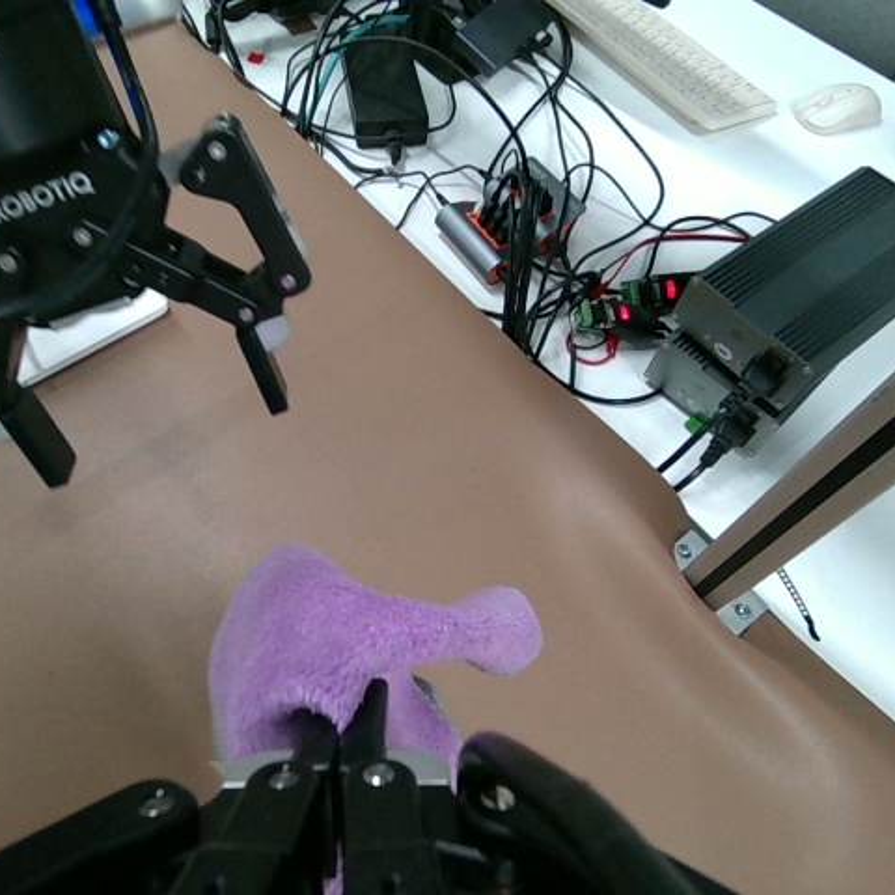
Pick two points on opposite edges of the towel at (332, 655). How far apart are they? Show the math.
True span ≈ 8.3 cm
Edges: (214, 651), (528, 664)
Apparent span = √((528 − 214)² + (664 − 651)²) = 314 px
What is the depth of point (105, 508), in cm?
56.4
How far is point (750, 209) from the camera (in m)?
0.780
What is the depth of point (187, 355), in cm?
64.2
